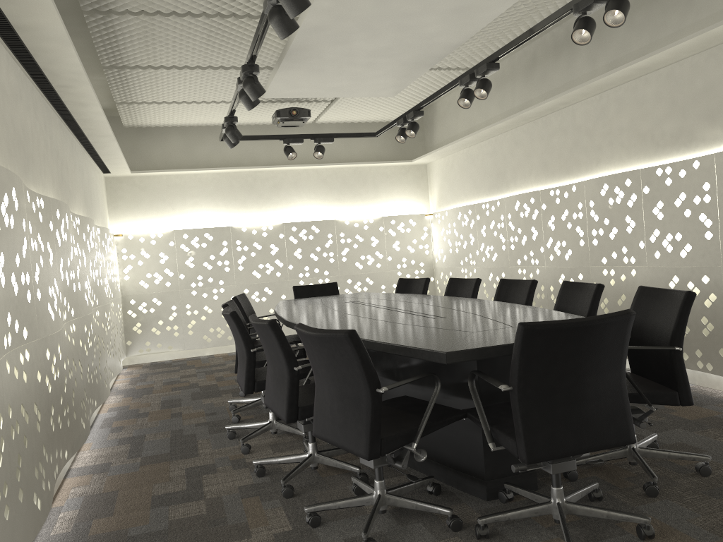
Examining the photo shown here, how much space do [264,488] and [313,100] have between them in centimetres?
419

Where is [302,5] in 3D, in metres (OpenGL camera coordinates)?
(-0.21, 0.95, -2.25)

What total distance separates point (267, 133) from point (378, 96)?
2.79 metres

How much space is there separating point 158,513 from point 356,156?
5473 mm

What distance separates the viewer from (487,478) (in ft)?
8.01

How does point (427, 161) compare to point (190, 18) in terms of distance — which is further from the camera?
point (427, 161)

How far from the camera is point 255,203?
7.12 meters

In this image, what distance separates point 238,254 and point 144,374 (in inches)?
64.8

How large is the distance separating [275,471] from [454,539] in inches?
43.8

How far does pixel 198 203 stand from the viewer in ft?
22.8

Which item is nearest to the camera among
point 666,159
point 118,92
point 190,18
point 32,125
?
point 32,125

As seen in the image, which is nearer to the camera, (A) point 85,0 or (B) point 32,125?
(B) point 32,125

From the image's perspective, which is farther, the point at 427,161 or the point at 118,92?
the point at 427,161

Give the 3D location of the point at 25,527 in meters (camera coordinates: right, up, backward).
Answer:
(-1.13, -0.87, -2.11)

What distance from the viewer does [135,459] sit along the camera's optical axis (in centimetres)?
335

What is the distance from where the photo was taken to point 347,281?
7.28 m

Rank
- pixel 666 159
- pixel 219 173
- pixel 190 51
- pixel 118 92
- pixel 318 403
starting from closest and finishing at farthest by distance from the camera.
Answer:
1. pixel 318 403
2. pixel 666 159
3. pixel 190 51
4. pixel 118 92
5. pixel 219 173

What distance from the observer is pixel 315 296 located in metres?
5.65

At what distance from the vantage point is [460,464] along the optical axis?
101 inches

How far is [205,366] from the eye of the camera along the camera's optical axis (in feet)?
20.4

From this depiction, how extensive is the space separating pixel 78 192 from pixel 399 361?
300 cm

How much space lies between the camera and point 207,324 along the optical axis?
683 centimetres

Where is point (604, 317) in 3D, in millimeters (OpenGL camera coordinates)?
(755, -146, -1950)
